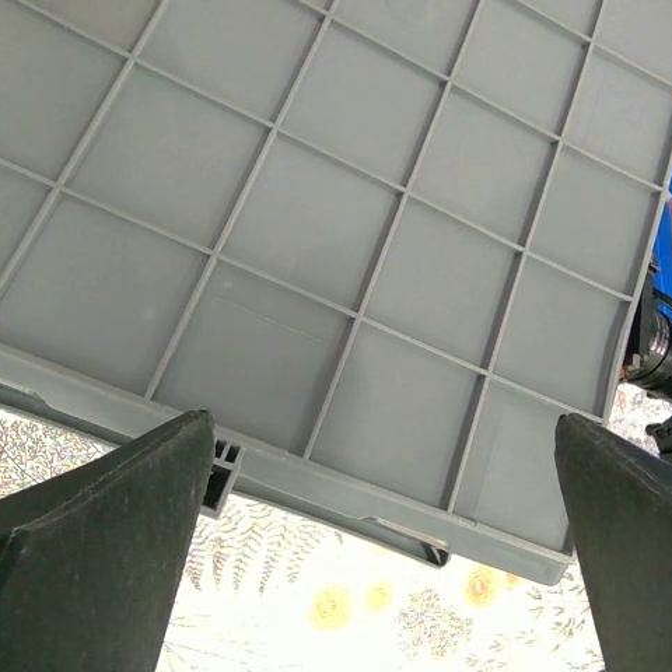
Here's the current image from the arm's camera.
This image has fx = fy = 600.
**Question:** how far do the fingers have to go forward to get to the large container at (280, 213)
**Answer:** 8.1 centimeters

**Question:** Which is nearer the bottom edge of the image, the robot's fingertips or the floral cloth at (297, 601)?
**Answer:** the floral cloth at (297, 601)

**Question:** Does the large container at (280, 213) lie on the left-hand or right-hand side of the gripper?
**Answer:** left

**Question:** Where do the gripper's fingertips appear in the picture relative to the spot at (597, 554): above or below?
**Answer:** above

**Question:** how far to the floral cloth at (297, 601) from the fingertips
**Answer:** 31.6 centimeters

